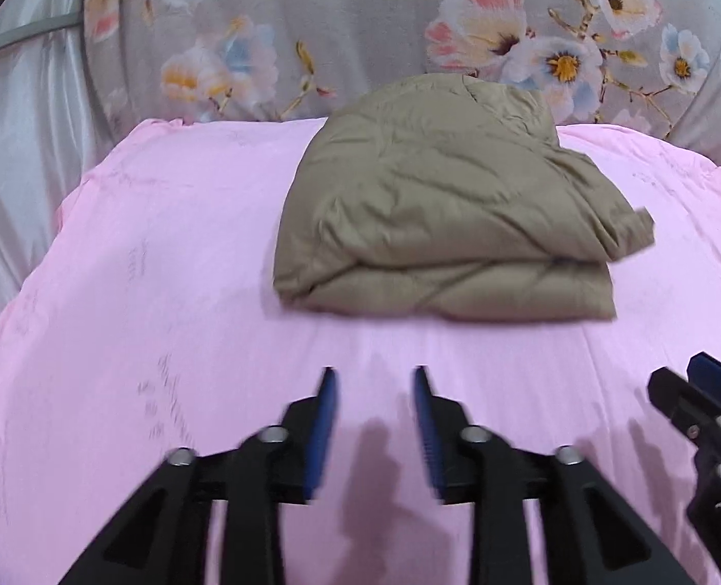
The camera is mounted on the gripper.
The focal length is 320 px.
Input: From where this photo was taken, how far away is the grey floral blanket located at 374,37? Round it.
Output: 0.39 meters.
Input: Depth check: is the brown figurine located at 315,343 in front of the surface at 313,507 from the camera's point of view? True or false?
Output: I'd need a view that shows the brown figurine, and this one doesn't.
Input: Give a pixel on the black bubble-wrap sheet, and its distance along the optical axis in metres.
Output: I can't spot any black bubble-wrap sheet.
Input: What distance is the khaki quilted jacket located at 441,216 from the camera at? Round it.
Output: 0.16 meters.
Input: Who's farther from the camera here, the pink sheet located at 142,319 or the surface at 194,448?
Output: The pink sheet located at 142,319.
